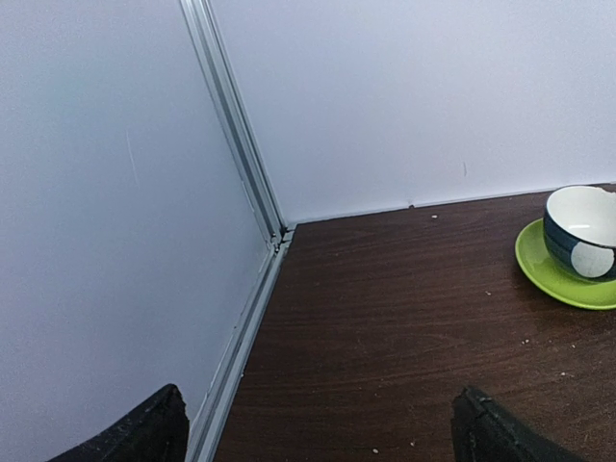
Prompt: Is the gap between the fingertips and the green saucer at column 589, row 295 smaller than 20cm? Write 1 for yes and 0 for no.
Response: 0

